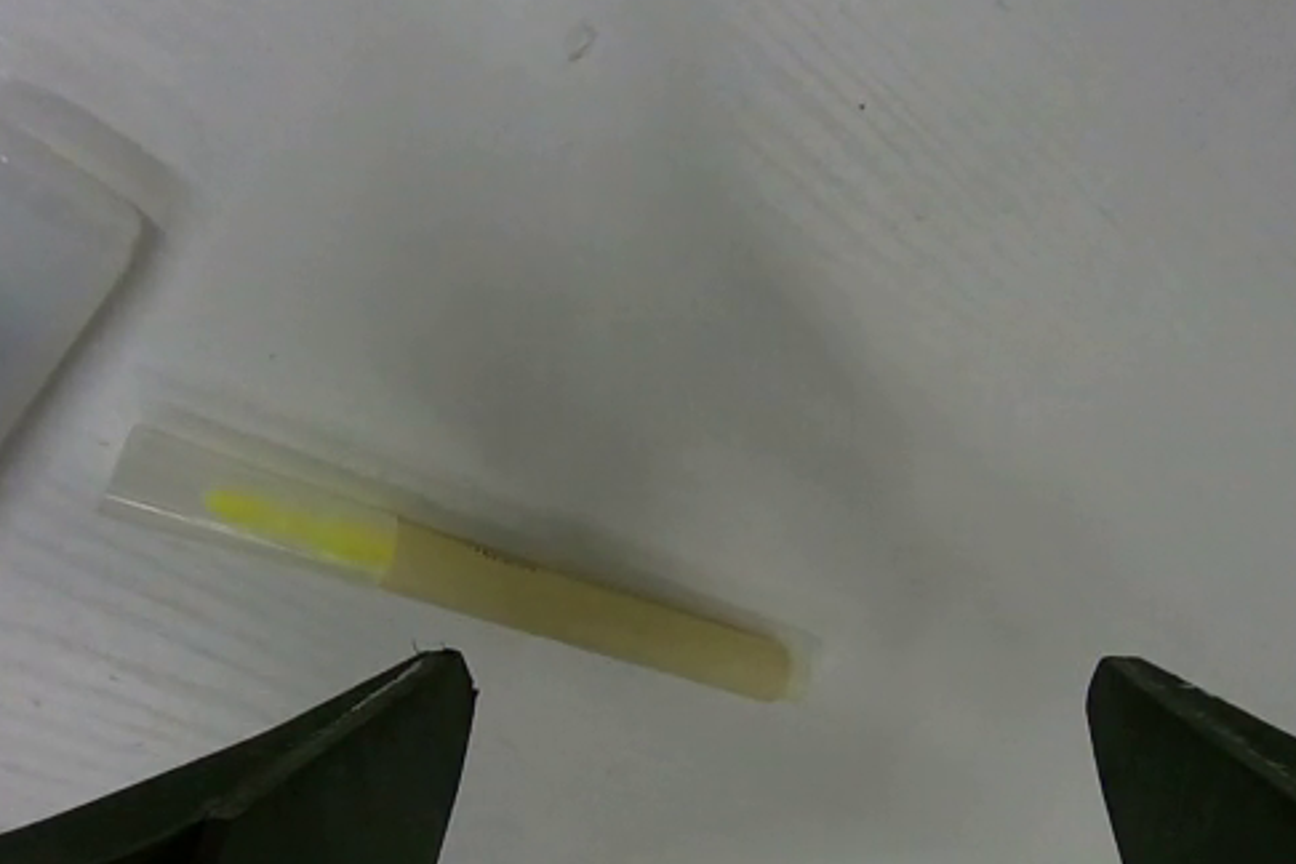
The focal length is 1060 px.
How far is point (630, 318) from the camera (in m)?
0.158
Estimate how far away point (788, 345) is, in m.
0.168
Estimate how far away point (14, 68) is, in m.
0.120
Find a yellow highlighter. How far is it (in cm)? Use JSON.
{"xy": [180, 486], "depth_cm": 15.1}
